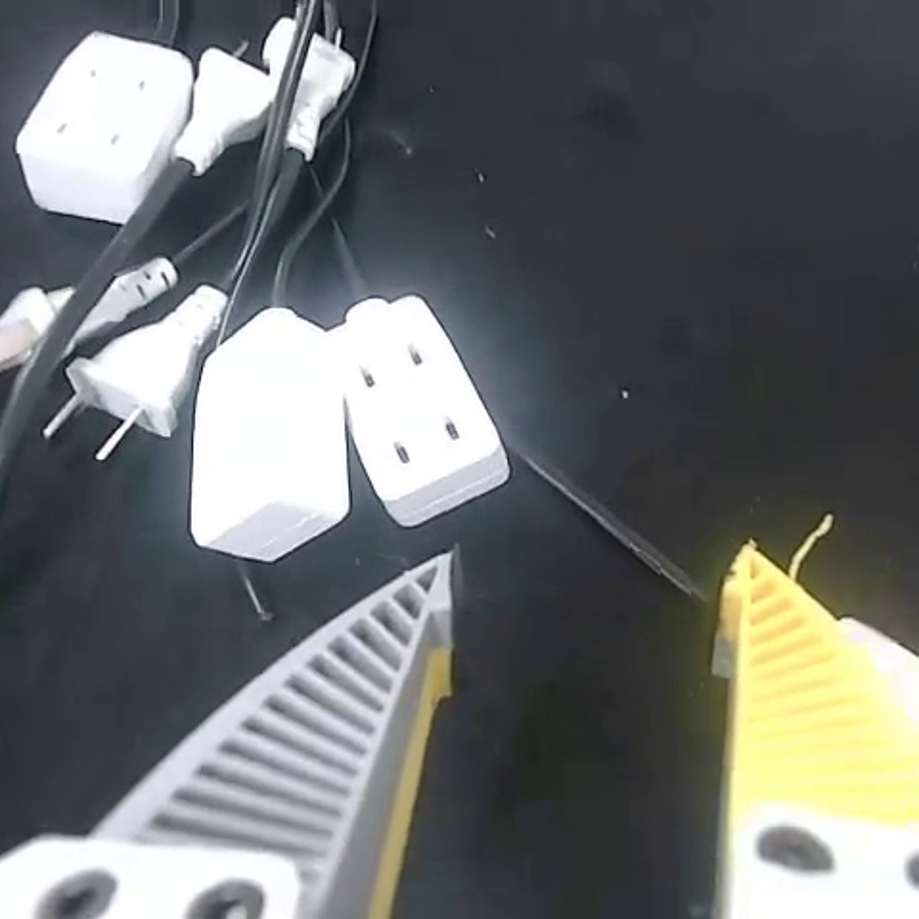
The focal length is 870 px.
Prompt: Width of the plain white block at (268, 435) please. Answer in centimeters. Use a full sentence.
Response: The real width of the plain white block at (268, 435) is roughly 3.3 centimeters.

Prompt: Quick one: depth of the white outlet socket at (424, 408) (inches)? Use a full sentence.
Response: The estimated depth of the white outlet socket at (424, 408) from the camera is 7.8 inches.

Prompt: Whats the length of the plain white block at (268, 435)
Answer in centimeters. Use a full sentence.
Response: The maximum extent of the plain white block at (268, 435) is roughly 6.0 centimeters.

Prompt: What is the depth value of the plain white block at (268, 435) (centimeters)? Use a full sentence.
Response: The camera sees the plain white block at (268, 435) at a depth of 18.5 centimeters.

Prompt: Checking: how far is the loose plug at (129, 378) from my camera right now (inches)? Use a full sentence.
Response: The loose plug at (129, 378) appears at a camera distance of 7.8 inches.

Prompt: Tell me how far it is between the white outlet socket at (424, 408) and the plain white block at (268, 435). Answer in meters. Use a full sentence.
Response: From the white outlet socket at (424, 408) to the plain white block at (268, 435) it is 0.034 meters.

